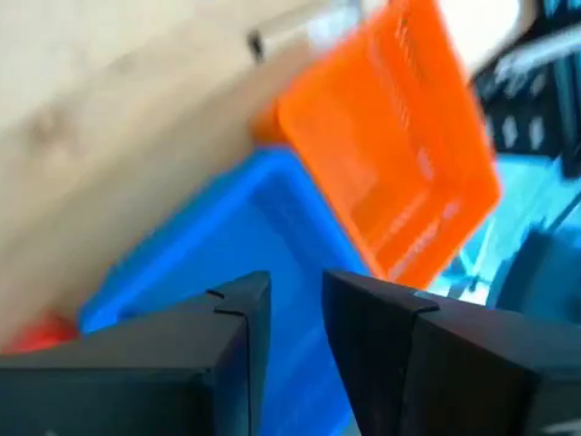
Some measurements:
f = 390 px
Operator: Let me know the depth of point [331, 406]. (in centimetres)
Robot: 23.8
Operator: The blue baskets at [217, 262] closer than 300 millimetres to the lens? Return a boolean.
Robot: True
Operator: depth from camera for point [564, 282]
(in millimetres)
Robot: 1379
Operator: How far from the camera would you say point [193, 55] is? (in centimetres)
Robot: 35.8
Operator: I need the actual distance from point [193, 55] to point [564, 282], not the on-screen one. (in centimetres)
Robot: 147.7
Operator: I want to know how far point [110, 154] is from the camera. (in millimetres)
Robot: 334
